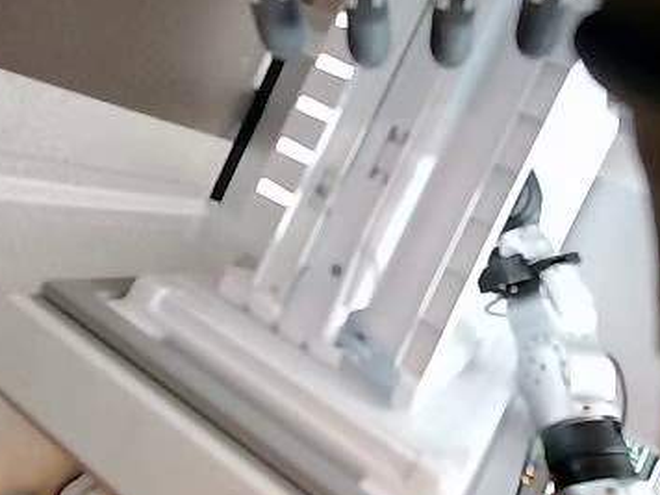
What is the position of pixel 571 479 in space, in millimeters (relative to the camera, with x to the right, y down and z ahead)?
(178, 171, 412)

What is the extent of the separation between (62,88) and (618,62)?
3.467 feet

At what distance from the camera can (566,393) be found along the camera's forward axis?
0.444 metres

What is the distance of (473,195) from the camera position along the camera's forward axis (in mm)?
340

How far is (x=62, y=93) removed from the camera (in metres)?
1.000

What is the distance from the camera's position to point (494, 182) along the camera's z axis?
1.096 feet

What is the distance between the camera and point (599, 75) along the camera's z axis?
6.8 centimetres

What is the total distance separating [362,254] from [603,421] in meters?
0.245

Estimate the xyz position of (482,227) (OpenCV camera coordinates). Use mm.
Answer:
(90, -12, 333)

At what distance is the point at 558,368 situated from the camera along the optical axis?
17.83 inches

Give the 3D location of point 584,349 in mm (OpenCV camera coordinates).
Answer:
(212, 86, 460)

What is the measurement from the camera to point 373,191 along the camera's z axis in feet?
1.240

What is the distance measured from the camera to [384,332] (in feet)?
1.174

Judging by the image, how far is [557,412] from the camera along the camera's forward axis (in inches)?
17.34

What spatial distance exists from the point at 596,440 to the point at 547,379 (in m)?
0.057
